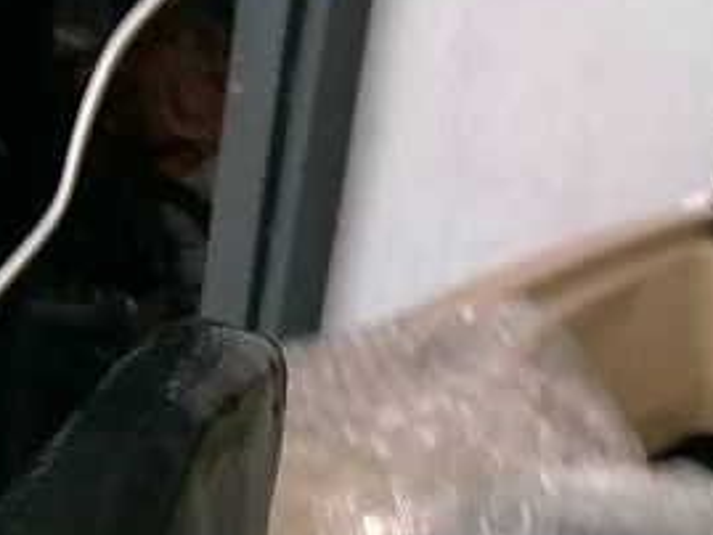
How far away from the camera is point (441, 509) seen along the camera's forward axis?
0.218 m

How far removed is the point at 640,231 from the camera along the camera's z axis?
1.422 ft

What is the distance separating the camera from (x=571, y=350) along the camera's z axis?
0.953 ft

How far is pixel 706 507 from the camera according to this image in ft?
0.678

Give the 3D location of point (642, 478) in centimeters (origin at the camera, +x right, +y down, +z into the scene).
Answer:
(6.0, 4.4, 21.9)

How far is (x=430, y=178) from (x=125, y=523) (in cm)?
73.2

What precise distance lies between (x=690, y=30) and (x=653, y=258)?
0.278 metres

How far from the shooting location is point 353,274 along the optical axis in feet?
2.782

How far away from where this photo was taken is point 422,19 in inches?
30.41

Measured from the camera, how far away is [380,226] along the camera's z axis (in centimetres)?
82.4

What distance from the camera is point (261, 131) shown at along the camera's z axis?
804 mm

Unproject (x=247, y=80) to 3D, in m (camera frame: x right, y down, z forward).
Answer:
(-0.078, -0.135, 0.801)

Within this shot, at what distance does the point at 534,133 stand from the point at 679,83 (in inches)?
4.36

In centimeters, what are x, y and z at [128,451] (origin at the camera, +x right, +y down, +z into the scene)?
(-1.5, 1.2, 7.2)

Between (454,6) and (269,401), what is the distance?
0.693 metres

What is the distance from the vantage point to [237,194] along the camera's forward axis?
0.830m

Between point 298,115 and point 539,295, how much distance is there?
1.516 feet
